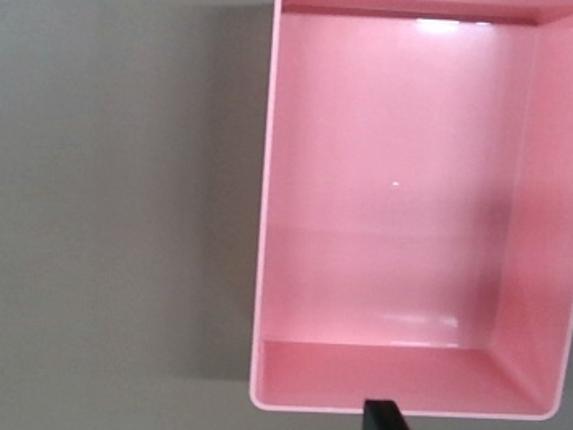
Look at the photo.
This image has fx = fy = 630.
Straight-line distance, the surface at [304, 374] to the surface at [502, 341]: 0.188 m.
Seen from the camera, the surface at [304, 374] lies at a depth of 0.536 m.
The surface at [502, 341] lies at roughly 0.591 m from the camera.
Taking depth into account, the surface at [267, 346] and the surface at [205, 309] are 0.065 m apart.
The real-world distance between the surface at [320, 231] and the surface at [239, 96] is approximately 0.139 m.
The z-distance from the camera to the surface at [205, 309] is 0.571 m.
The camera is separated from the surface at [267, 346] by 0.577 m.
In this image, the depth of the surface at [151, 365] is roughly 0.580 m.
